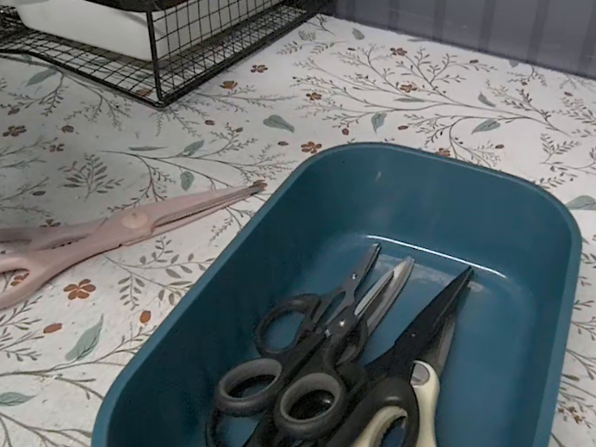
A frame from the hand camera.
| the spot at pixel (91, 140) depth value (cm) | 51.4 |
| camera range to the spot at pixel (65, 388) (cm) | 33.2 |
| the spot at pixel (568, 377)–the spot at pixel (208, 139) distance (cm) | 33.7 |
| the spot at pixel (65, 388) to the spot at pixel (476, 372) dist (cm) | 22.2 |
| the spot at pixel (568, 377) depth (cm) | 30.3 |
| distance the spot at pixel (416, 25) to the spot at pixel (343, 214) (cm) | 36.1 |
